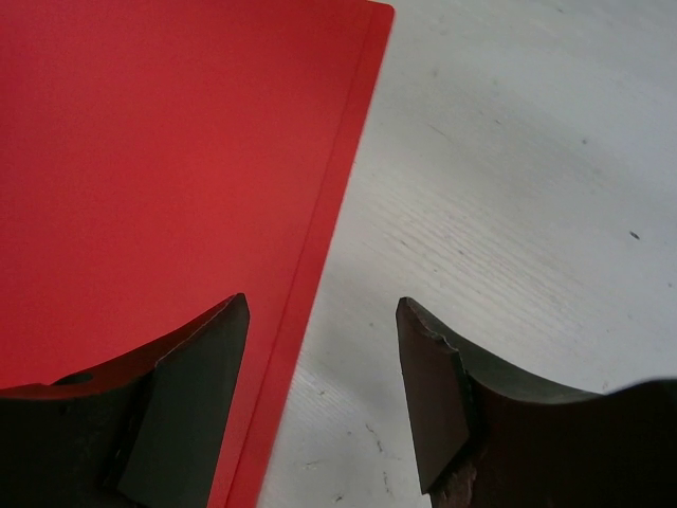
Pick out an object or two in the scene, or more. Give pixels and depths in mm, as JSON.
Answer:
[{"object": "folder", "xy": [159, 159], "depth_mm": 226}]

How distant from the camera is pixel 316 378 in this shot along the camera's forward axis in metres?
0.22

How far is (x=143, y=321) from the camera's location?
0.732ft

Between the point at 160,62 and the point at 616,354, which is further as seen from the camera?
the point at 160,62

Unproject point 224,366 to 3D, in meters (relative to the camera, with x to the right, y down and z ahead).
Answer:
(-0.033, 0.031, 0.121)

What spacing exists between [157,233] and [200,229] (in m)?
0.03

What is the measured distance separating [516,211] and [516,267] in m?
0.03

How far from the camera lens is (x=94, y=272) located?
226mm

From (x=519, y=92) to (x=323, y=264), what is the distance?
13.4cm

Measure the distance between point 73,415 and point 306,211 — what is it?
0.17m

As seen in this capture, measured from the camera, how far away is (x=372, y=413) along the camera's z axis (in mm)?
211

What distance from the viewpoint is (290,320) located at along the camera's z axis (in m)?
0.22

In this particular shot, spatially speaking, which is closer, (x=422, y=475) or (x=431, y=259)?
(x=422, y=475)

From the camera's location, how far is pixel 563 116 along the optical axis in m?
0.21

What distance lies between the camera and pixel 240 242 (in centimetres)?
22.1

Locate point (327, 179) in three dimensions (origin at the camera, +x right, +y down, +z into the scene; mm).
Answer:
(-6, -43, 220)

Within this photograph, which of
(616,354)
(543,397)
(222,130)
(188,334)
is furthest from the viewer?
(222,130)

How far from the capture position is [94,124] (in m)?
0.23
